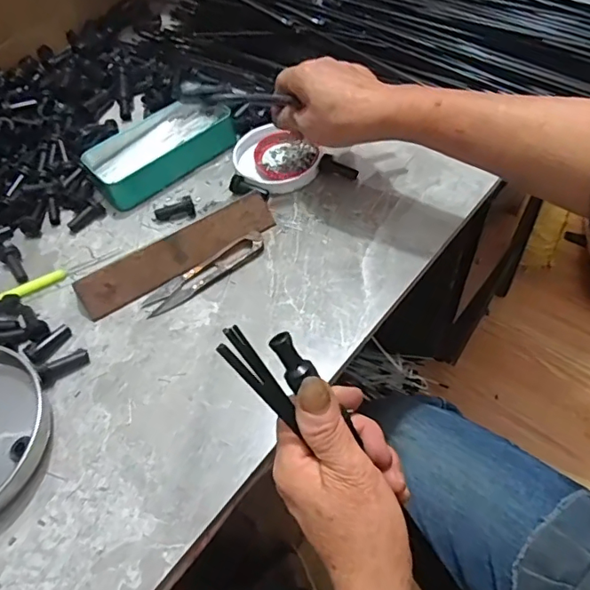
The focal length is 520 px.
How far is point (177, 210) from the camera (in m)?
0.488
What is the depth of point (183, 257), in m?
0.446
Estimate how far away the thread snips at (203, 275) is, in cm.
45.1
